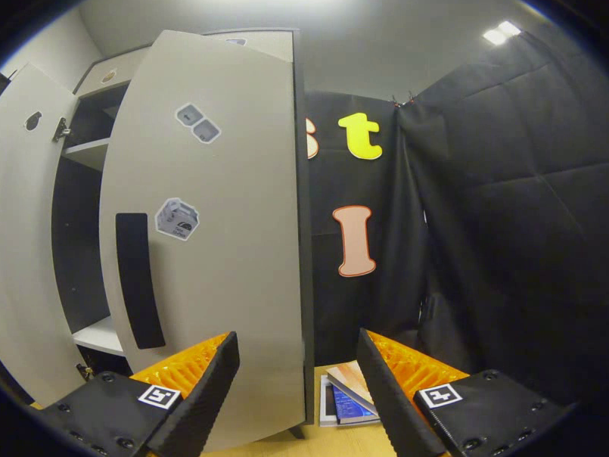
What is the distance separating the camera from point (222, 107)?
0.31 m

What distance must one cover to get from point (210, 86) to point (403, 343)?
1.25 meters

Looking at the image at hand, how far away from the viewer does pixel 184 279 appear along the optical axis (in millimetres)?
276

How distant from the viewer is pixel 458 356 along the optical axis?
0.74 metres

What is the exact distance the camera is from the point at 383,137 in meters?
1.09

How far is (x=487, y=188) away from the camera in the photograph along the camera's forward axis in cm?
62.1

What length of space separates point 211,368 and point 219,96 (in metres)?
0.39

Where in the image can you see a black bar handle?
[140, 281]

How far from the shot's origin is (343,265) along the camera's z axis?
964 millimetres

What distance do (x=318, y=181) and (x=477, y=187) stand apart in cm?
63.0

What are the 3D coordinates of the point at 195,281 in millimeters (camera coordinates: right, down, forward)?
(-140, 77, 283)

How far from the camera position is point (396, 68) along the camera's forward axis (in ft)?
3.41

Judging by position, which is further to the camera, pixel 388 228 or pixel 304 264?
pixel 388 228

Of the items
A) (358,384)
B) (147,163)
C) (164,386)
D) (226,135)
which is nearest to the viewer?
(164,386)

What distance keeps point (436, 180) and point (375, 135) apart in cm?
40.3

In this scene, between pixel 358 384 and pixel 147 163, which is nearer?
pixel 147 163

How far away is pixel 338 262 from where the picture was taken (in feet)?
3.15

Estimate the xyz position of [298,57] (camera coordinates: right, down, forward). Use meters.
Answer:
(-0.010, -0.401, 0.378)
